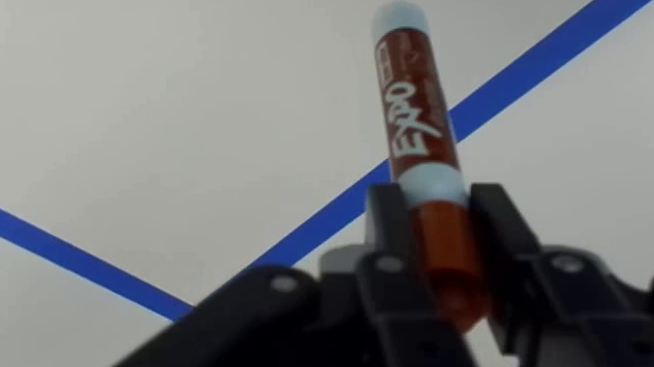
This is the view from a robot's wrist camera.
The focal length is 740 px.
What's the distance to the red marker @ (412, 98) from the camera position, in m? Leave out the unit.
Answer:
0.197
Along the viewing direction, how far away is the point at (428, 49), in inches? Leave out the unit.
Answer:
8.6
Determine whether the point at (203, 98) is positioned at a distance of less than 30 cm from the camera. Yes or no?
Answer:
no
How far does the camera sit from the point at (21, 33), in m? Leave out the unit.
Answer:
0.380
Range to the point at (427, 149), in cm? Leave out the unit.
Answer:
17.9
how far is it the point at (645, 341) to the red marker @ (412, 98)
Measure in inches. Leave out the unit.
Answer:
4.2
